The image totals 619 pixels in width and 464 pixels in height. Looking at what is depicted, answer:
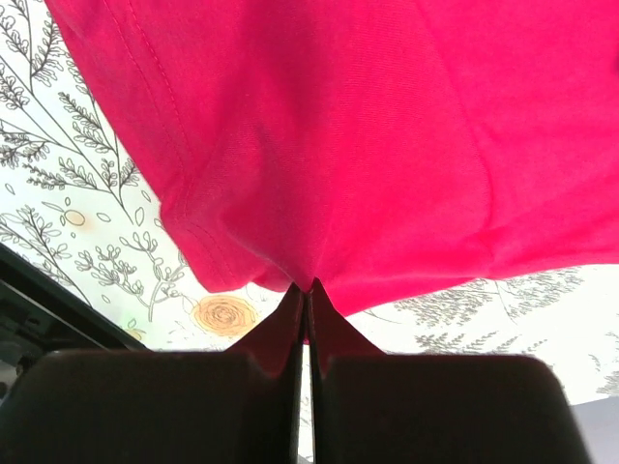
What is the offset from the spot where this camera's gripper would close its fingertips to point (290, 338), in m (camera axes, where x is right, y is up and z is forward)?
(-0.003, -0.004, -0.063)

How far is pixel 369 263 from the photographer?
0.176 meters

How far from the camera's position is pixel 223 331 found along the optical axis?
0.779 feet

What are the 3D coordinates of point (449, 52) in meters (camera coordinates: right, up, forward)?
(0.049, 0.065, 0.133)

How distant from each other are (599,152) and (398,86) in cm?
9.5

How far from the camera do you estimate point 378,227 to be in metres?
0.169

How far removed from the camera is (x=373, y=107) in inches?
5.55

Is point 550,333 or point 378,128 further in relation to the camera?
point 550,333

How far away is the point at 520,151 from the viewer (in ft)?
0.518

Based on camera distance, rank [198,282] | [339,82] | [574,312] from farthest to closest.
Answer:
[574,312], [198,282], [339,82]

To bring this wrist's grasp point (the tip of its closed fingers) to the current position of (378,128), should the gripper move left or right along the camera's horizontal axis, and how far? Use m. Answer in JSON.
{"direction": "right", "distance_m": 0.028}

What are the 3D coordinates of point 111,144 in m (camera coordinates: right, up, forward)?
(-0.082, 0.038, 0.156)

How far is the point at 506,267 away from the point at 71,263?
226mm

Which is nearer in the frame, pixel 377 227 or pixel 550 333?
pixel 377 227

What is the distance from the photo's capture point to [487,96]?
0.144 m

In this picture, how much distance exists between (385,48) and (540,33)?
0.054 metres

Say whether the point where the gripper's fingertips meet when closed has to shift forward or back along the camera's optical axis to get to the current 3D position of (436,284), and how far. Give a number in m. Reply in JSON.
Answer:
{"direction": "forward", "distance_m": 0.053}

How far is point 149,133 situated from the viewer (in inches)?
5.96

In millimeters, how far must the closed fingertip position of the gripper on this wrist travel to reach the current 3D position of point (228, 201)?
49

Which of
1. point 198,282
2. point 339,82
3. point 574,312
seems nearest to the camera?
point 339,82

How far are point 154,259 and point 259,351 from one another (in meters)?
0.140

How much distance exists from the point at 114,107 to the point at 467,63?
13.3cm

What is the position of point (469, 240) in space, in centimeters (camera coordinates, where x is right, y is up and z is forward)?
(7.6, -0.2, 18.1)

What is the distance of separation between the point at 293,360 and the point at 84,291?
188 millimetres

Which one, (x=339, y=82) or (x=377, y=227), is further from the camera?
(x=377, y=227)

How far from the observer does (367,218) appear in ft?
0.551

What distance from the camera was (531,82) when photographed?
0.141 meters
